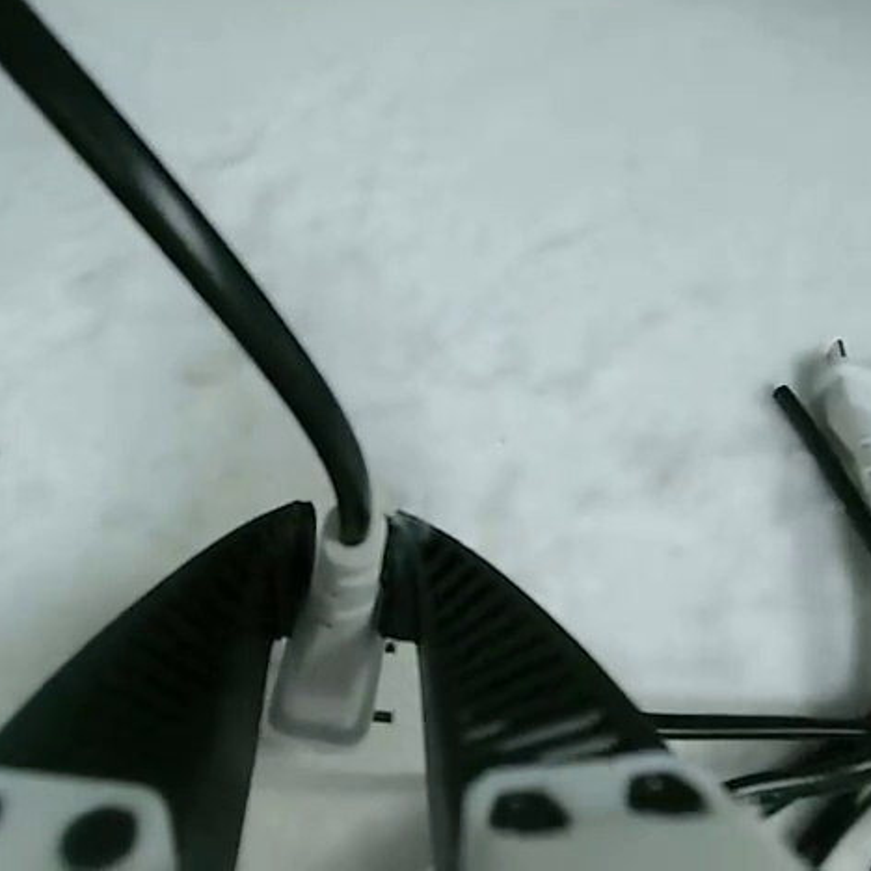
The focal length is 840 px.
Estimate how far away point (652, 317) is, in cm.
22.4
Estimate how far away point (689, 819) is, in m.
0.074
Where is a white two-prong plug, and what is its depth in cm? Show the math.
Position in the image: (330, 629)
Edges: (301, 618), (383, 636)
Size in the image = sqrt((383 - 301)**2 + (636 - 618)**2) = 84 px
Physical size ~ 1.2 cm
Distance = focal length * physical size / size in the image = 840 * 1.2 / 84 = 12.0 cm
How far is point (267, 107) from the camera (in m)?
0.273
